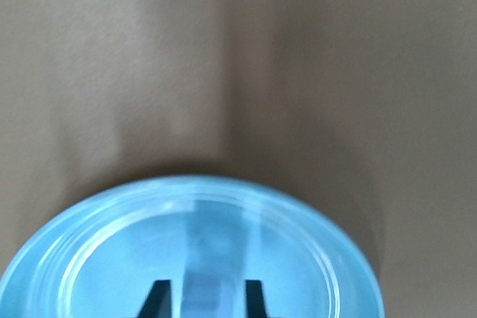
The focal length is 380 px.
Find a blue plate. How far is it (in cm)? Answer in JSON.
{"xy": [206, 234], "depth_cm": 18.7}
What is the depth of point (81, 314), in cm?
20.2
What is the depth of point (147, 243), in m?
0.189
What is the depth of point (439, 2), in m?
0.161
